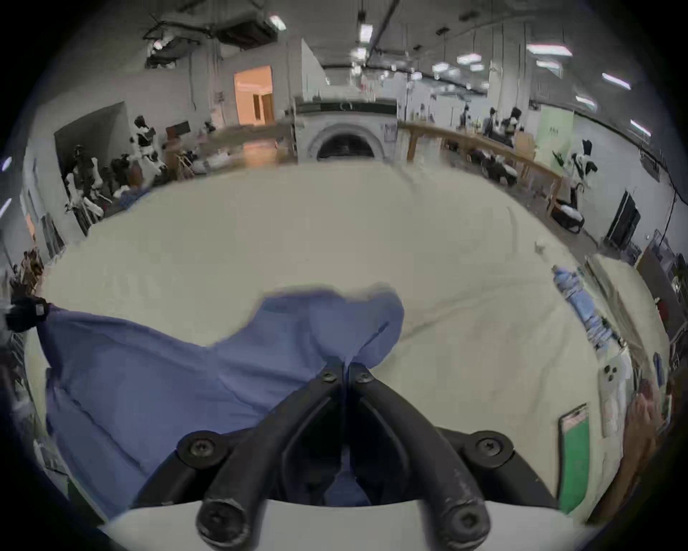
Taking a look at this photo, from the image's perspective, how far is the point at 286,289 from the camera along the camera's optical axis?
245 mm

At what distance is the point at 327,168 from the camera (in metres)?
0.613

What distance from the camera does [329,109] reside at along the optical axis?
862mm

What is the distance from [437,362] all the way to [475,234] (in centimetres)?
29.1

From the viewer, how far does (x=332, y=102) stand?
83.7 centimetres

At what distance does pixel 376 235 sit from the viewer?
0.326 meters

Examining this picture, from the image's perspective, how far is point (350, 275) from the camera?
263mm

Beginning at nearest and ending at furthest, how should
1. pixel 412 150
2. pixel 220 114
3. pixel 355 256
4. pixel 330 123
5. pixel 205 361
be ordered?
pixel 205 361 < pixel 355 256 < pixel 330 123 < pixel 412 150 < pixel 220 114

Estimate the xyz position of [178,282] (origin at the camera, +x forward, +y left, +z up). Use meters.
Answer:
(0.249, 0.256, -0.010)

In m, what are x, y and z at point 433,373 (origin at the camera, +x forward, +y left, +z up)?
(0.172, -0.087, -0.095)

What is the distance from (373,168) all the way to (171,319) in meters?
0.669

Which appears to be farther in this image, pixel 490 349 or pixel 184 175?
pixel 184 175

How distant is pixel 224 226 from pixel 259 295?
21.9cm

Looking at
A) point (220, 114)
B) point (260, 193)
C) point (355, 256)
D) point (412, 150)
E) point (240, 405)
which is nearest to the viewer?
point (240, 405)

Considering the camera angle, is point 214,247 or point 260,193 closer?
point 214,247

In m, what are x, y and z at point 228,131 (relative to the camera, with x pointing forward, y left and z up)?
(0.986, 0.763, 0.955)

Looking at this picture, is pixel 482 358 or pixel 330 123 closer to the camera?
pixel 482 358

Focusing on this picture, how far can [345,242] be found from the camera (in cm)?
31.2

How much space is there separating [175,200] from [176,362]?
62.3cm

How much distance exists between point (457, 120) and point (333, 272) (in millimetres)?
7079

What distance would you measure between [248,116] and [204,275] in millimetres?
6583

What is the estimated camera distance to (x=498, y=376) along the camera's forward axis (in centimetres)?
16.1

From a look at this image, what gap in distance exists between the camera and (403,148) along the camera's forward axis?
42.45 inches
